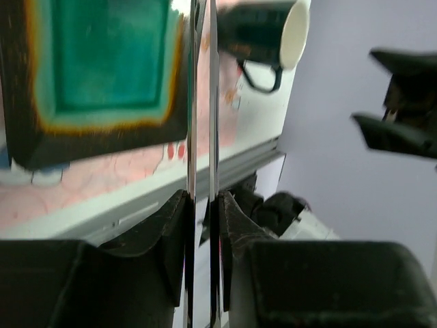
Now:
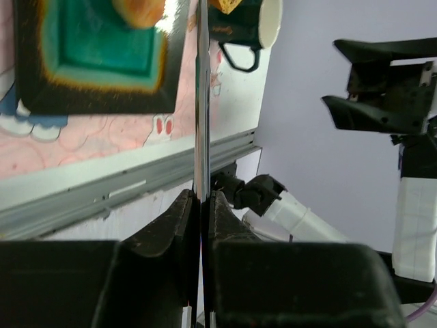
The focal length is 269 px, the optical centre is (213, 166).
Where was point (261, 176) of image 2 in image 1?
[280, 194]
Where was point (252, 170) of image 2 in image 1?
[273, 179]
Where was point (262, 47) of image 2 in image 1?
[284, 68]
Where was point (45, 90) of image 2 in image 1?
[41, 143]
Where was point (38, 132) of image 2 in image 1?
[39, 179]
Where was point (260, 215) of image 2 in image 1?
[279, 235]
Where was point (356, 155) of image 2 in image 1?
[388, 169]
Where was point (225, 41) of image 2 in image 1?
[244, 58]
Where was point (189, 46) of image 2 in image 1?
[205, 67]
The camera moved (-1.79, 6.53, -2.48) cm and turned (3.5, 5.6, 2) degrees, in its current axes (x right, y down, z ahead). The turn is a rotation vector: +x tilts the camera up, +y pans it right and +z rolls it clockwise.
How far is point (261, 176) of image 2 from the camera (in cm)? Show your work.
In image 1: (280, 194)
Lens distortion: small
Without the rotation = (280, 194) rotated by (-3.5, -5.6, -2) degrees = (254, 208)
Disparity in y = 208 − 176 = 32 px
Pixels from centre = 208 − 166 = 42 px
Depth = (focal length × move down − pixels from centre × move ahead) ÷ disparity = (269 × 6.53 − 42 × (-2.48)) ÷ 32 = (1756.57 − (-104.16)) ÷ 32 = 1860.73 ÷ 32 = 58.1 cm
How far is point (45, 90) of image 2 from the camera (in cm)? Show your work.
In image 1: (41, 143)
Lens distortion: small
Without the rotation = (41, 143) rotated by (-3.5, -5.6, -2) degrees = (1, 165)
Disparity in y = 165 − 90 = 75 px
Pixels from centre = 165 − 166 = -1 px
Depth = (focal length × move down − pixels from centre × move ahead) ÷ disparity = (269 × 6.53 − (-1) × (-2.48)) ÷ 75 = (1756.57 − 2.48) ÷ 75 = 1754.09 ÷ 75 = 23.4 cm
